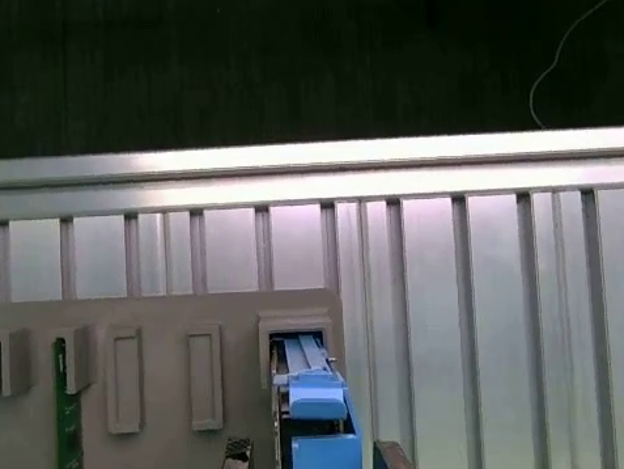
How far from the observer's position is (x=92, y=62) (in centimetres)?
109.3

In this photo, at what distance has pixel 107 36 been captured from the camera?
43.26 inches

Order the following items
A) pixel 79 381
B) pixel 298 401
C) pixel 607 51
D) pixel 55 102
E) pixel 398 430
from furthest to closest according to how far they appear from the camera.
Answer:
pixel 607 51 > pixel 55 102 > pixel 398 430 > pixel 79 381 > pixel 298 401

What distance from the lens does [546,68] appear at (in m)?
1.166

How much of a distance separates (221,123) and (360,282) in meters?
0.859

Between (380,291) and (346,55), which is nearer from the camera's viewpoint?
(380,291)

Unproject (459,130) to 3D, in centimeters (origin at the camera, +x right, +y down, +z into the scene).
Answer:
(31.8, -22.5, 114.0)

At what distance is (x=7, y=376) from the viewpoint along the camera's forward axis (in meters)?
0.269

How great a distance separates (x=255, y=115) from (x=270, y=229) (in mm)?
838

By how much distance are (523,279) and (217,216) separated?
0.190m

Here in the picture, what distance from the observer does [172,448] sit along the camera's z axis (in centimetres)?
29.3

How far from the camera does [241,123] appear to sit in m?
1.103

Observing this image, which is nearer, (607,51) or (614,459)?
(614,459)

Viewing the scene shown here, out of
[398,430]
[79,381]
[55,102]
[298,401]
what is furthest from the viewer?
[55,102]

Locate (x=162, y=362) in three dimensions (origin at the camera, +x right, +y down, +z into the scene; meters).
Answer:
(-0.087, 0.074, 0.295)

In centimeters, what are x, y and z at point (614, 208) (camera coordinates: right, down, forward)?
(18.5, -1.6, 32.6)

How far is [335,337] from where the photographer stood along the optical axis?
0.994 feet

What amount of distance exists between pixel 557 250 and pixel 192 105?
3.023 feet

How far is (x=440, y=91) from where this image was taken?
1.142 meters

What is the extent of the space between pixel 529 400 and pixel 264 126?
88.7 centimetres

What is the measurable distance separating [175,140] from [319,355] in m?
0.956

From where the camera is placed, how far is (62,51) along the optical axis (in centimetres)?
109.0

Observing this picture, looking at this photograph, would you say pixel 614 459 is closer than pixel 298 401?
No
